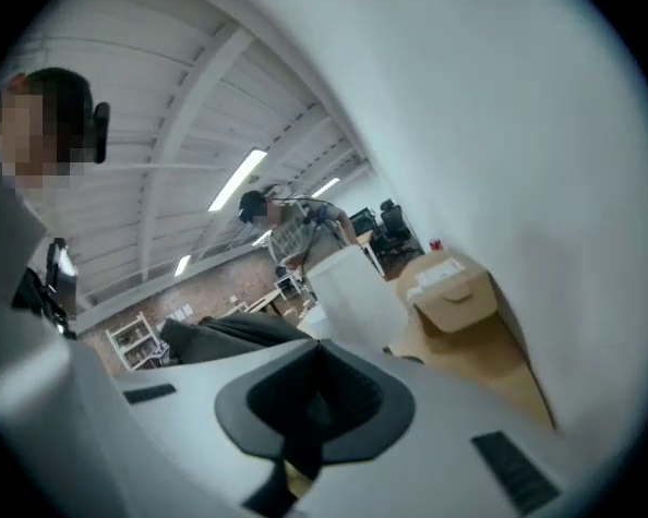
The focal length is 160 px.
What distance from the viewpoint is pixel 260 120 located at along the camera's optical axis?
1.84m

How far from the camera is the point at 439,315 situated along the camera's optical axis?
1.186ft

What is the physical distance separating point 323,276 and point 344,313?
7.7 cm

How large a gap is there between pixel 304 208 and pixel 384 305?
926 mm

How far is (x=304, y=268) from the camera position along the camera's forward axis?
1150 millimetres

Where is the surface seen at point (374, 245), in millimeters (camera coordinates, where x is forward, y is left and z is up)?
(3498, -1103, 282)

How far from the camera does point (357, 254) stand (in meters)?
0.29

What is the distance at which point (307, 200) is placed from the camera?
3.565 ft

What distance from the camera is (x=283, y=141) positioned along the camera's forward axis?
2.42 m

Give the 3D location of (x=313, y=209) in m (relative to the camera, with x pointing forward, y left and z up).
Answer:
(1.089, 0.070, 0.333)

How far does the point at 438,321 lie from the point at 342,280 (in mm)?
284

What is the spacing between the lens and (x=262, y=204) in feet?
3.18

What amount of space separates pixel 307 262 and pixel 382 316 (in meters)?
0.89

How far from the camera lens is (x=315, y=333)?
1.646 ft
